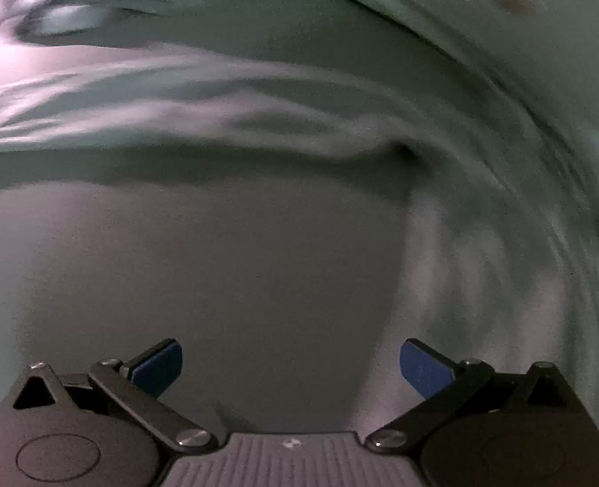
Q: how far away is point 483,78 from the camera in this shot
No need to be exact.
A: Somewhere near 10in.
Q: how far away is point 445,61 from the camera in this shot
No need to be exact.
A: Somewhere near 10in.
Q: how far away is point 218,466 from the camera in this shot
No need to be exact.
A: Somewhere near 2in.
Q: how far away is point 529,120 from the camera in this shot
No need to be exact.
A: Somewhere near 10in.
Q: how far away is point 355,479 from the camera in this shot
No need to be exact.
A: Somewhere near 2in.
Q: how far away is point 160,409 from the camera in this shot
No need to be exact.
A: Somewhere near 3in.
